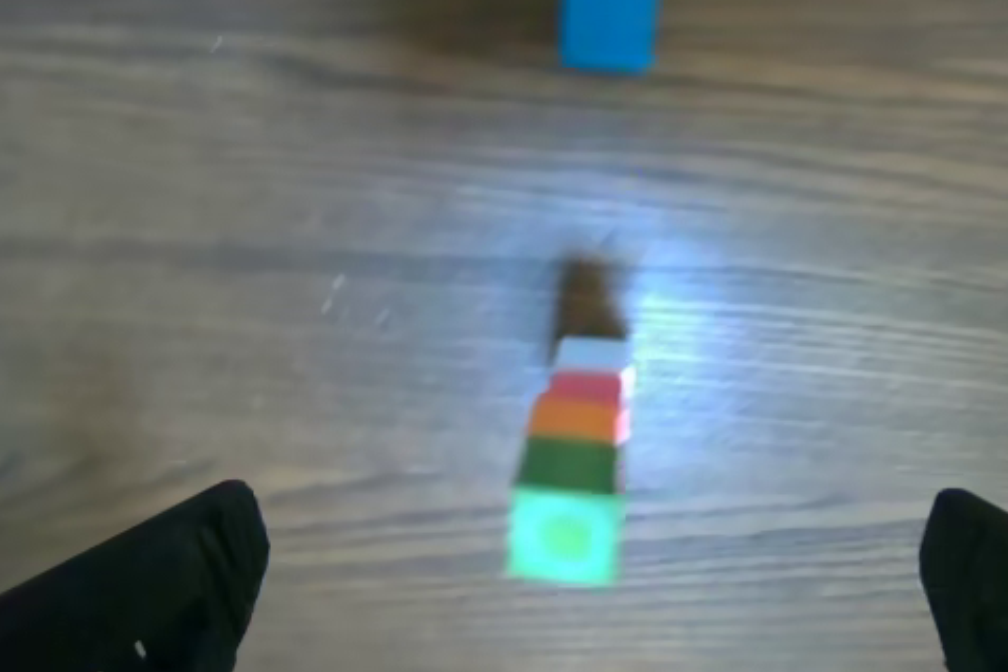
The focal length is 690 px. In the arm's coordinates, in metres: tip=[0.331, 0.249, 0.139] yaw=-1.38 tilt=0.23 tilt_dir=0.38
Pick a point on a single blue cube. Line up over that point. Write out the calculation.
Single blue cube: at (609, 15)
Going straight down, the gripper lands at: (614, 276)
Gap right in the picture: about -0.003 m
Gap up in the picture: about 0.084 m
Picture right, in the arm's axes = (cos(yaw), sin(yaw)) = (cos(-1.38), sin(-1.38)) = (0.190, -0.982)
Picture up, in the arm's axes = (-sin(yaw), cos(yaw)) = (0.982, 0.190)
Move = gap right * picture right + gap up * picture up = -0.003 * (0.190, -0.982) + 0.084 * (0.982, 0.190) = (0.082, 0.019) m
New position = tip + move = (0.331, 0.249) + (0.082, 0.019) = (0.413, 0.268) m
Distance to move = sqrt(0.082^2 + 0.019^2) = 0.084 m
Lined up before moving (within 0.02 m)? 0.084 >= 0.02, so no
